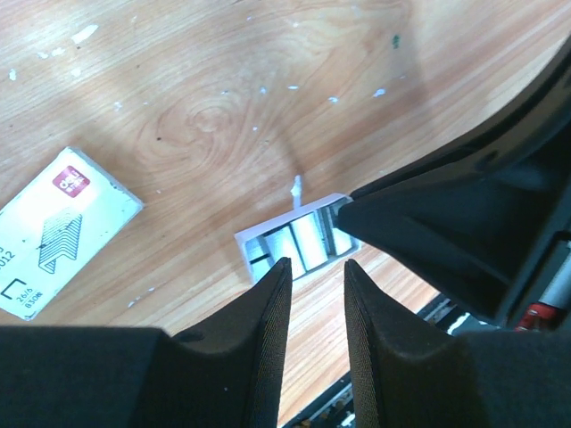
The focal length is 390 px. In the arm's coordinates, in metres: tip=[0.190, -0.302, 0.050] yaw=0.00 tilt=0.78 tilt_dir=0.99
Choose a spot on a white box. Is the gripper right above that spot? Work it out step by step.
White box: at (34, 245)
Going straight down, the gripper lands at: (282, 242)
Offset right in the picture ≈ -0.092 m
Offset up in the picture ≈ 0.013 m
Picture right, in the arm's axes = (cos(yaw), sin(yaw)) = (cos(0.00), sin(0.00)) = (1.000, 0.000)
Picture up, in the arm's axes = (-sin(yaw), cos(yaw)) = (0.000, 1.000)
Move = offset right × picture right + offset up × picture up = -0.092 × (1.000, 0.000) + 0.013 × (0.000, 1.000) = (-0.092, 0.013) m
Goal = tip + move = (0.190, -0.302) + (-0.092, 0.013) = (0.098, -0.289) m
Length of the move = √((-0.092)² + 0.013²) = 0.093 m
Lined up (within 0.02 m)? 0.093 ≥ 0.02, so no
